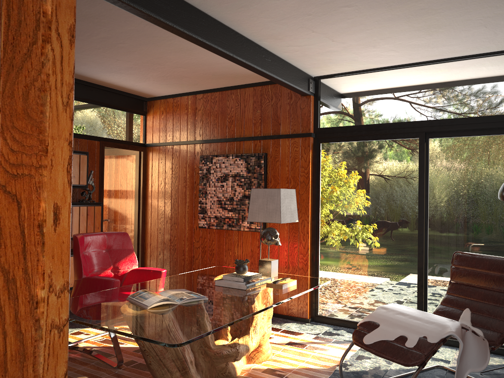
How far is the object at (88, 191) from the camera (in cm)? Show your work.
Edge pixels: (91, 170), (89, 202)
Actual span: about 34.9 cm
Span in pixels = sqrt((91 - 89)^2 + (202 - 170)^2) = 32 px
Focal length: about 440 px
Depth = focal length * actual span / span in pixels = 440 * 34.9 / 32 = 479.9 cm
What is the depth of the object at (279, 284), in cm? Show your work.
Edge pixels: (266, 283), (296, 285)
Actual span: about 22.5 cm
Span in pixels = sqrt((296 - 266)^2 + (285 - 283)^2) = 30 px
Depth = focal length * actual span / span in pixels = 440 * 22.5 / 30 = 330.0 cm
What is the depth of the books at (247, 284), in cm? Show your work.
Edge pixels: (215, 285), (271, 281)
Actual span: about 42.5 cm
Span in pixels = sqrt((271 - 215)^2 + (285 - 281)^2) = 56 px
Depth = focal length * actual span / span in pixels = 440 * 42.5 / 56 = 333.9 cm
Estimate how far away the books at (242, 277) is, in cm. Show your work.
Edge pixels: (222, 277), (261, 276)
Actual span: about 29.7 cm
Span in pixels = sqrt((261 - 222)^2 + (277 - 276)^2) = 39 px
Depth = focal length * actual span / span in pixels = 440 * 29.7 / 39 = 335.1 cm
